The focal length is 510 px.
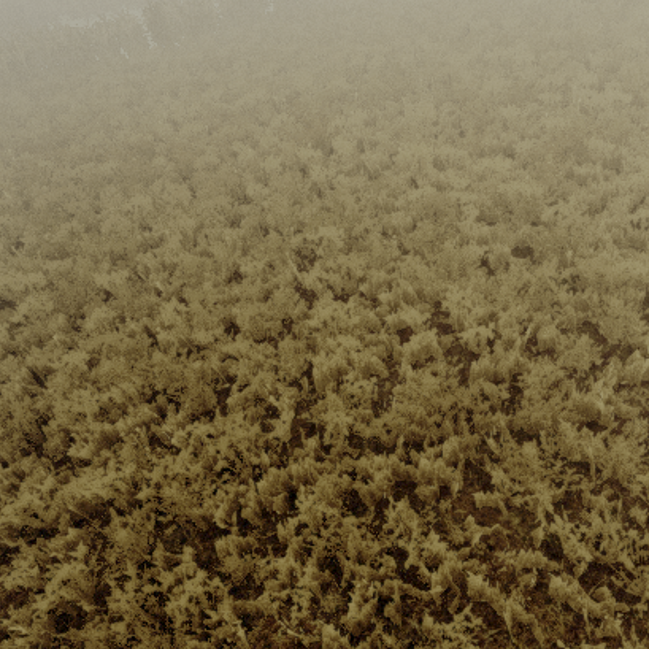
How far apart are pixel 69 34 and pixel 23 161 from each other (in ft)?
41.8

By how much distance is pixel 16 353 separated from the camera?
8.30 metres

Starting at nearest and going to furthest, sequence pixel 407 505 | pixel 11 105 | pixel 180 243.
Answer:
pixel 407 505 < pixel 180 243 < pixel 11 105

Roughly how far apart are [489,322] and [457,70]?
852 centimetres

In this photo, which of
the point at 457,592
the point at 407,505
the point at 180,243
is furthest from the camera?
the point at 180,243

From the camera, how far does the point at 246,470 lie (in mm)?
5513

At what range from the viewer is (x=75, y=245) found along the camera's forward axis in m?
9.45

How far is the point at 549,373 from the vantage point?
210 inches

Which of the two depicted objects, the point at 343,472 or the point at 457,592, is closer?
the point at 457,592

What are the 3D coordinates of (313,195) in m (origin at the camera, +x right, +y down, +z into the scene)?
(-0.20, -2.50, 9.82)

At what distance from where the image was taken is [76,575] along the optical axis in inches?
192

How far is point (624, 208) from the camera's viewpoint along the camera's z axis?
7.32 metres

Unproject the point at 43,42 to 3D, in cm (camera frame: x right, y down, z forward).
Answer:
(-1192, -1206, 2194)

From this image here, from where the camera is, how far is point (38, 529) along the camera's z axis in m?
5.88

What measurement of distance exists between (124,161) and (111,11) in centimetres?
2724

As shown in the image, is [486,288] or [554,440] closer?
[554,440]

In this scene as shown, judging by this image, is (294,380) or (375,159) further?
(375,159)

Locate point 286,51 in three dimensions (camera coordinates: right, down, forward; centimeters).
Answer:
(-120, -884, 1631)

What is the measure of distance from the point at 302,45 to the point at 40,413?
14676 millimetres

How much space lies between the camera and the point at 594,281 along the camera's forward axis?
6221 mm

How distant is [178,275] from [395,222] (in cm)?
363

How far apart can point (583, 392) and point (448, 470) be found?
164cm

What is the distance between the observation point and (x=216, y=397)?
676cm
